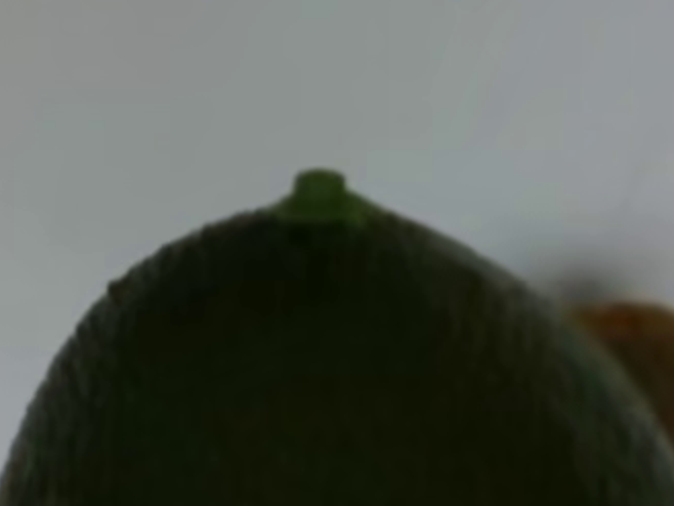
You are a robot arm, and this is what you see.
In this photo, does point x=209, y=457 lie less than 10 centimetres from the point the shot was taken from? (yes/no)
Yes.
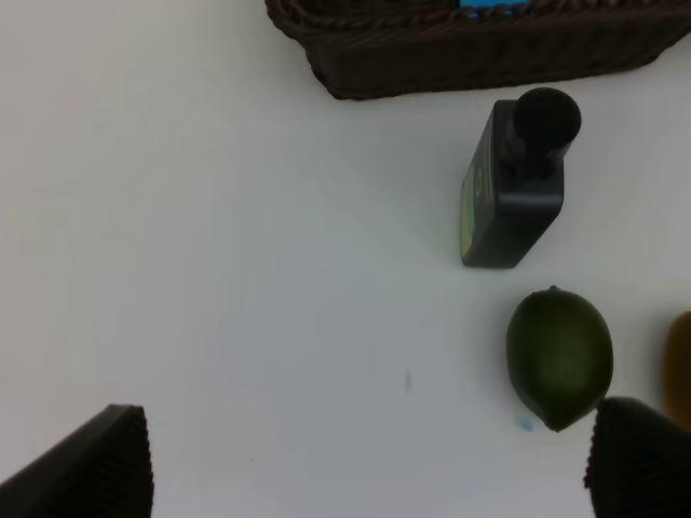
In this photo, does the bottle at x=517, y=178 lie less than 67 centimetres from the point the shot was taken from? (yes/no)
Yes.
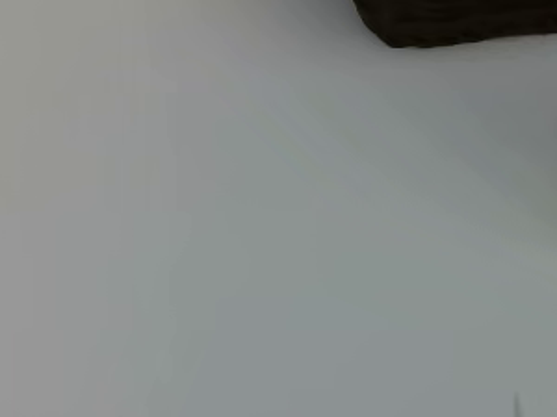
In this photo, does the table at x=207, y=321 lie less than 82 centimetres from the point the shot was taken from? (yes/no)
Yes.
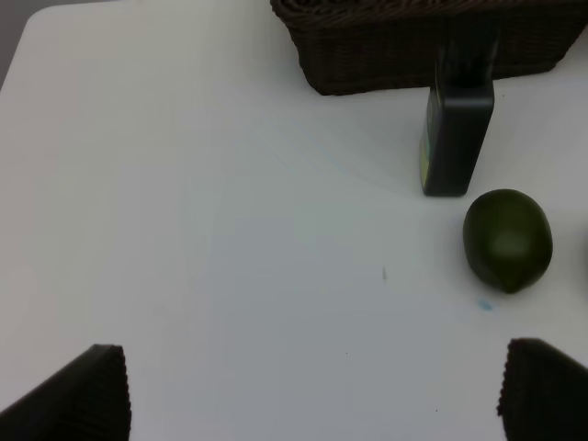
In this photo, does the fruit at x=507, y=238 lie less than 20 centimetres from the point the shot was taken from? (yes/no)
No.
